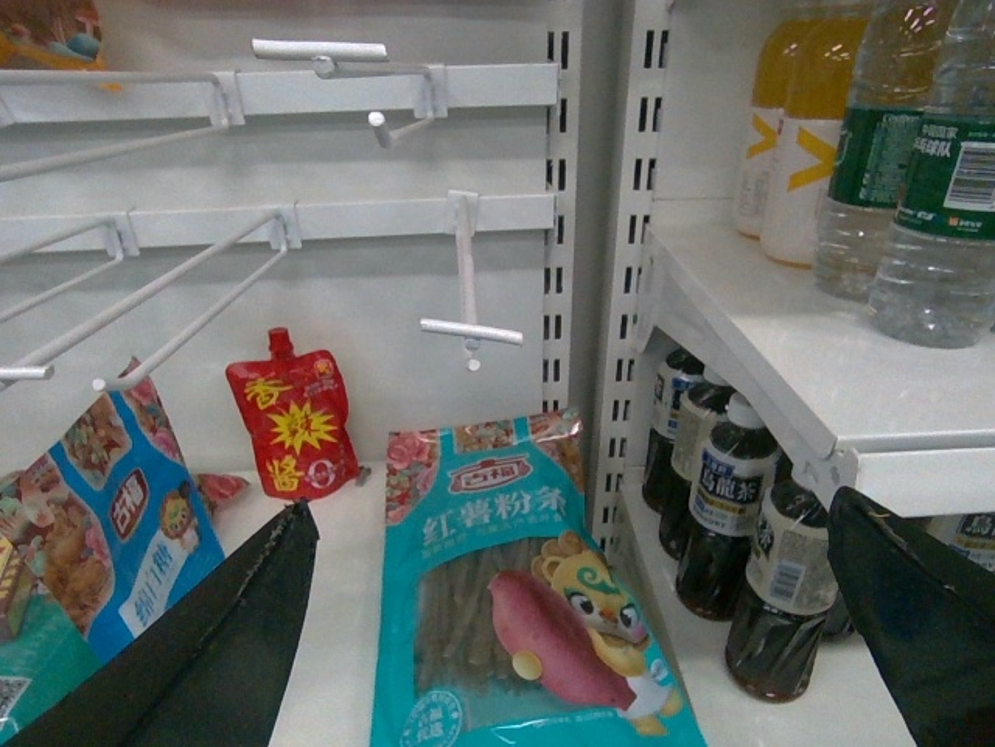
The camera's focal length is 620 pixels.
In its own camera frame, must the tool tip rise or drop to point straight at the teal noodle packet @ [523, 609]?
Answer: From the wrist cam's viewpoint, getting the tool on the teal noodle packet @ [523, 609] means going down.
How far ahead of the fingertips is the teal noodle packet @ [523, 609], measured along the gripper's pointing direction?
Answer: The teal noodle packet @ [523, 609] lies ahead of the gripper tips, along the gripper axis, by 217 millimeters.
